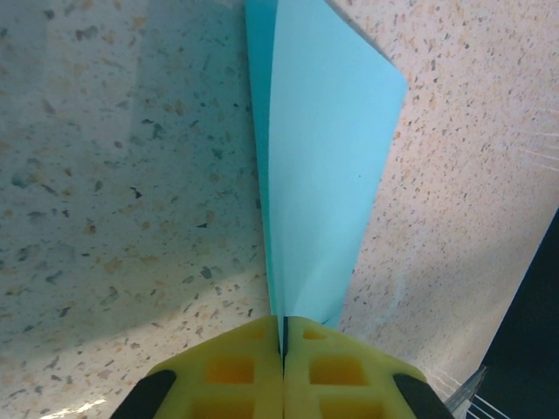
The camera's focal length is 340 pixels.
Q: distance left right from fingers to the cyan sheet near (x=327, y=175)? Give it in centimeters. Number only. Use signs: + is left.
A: -1.5
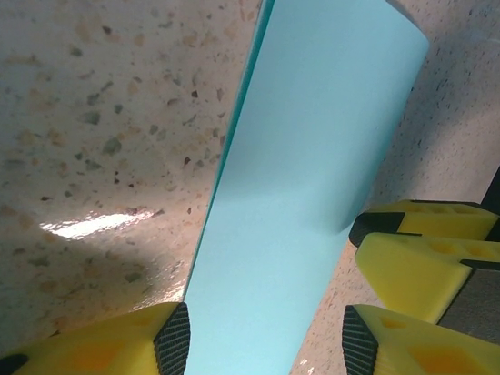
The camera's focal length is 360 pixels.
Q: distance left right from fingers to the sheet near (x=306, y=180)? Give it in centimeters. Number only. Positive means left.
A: -1.4
